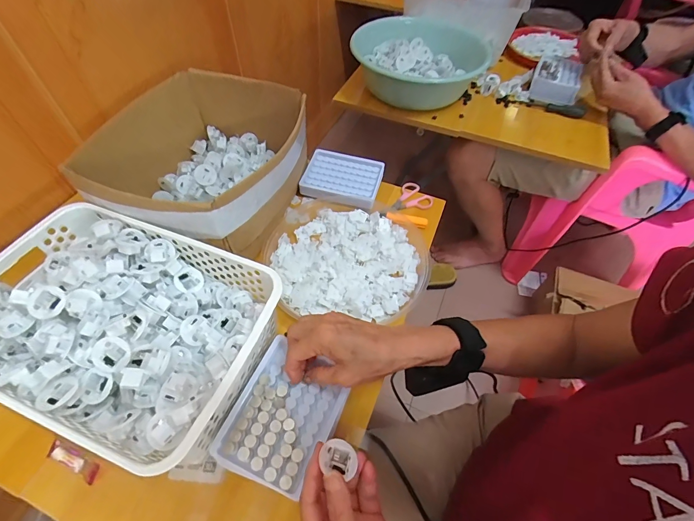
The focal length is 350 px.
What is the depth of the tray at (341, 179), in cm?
61.2
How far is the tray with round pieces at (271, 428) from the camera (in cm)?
34.7
